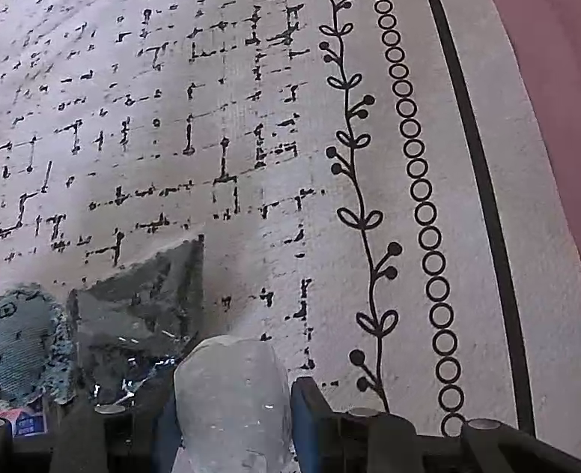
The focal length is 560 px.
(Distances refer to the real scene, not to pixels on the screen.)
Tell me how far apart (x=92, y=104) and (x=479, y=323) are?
264 mm

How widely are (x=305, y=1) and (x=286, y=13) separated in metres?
0.01

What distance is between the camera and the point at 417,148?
25.3cm

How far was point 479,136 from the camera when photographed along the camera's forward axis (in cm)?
24.5

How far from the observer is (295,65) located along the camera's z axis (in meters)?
0.29

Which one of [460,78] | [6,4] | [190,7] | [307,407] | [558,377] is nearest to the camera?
[307,407]

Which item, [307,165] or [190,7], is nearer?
[307,165]

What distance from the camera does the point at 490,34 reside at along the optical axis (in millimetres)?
264

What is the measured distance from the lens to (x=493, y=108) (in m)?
0.25

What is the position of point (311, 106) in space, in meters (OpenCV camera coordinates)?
(0.011, -0.065, 0.276)

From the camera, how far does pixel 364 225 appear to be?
0.802ft

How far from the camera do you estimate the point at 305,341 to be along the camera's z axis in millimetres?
230

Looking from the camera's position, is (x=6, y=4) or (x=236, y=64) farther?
(x=6, y=4)

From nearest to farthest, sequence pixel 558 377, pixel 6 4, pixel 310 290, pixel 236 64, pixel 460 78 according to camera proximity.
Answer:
pixel 558 377, pixel 310 290, pixel 460 78, pixel 236 64, pixel 6 4

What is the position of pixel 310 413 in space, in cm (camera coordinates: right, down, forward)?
(0.4, 3.5, 10.7)

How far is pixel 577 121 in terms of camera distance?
22.0cm

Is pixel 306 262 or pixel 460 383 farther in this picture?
pixel 306 262

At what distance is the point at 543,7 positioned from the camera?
0.25m

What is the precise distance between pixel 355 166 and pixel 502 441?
0.608 ft

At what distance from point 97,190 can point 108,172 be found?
0.45 inches

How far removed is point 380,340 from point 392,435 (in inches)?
5.25

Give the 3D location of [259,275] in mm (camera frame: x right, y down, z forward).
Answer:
(-14, 17, 251)

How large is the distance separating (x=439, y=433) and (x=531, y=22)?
0.20 metres
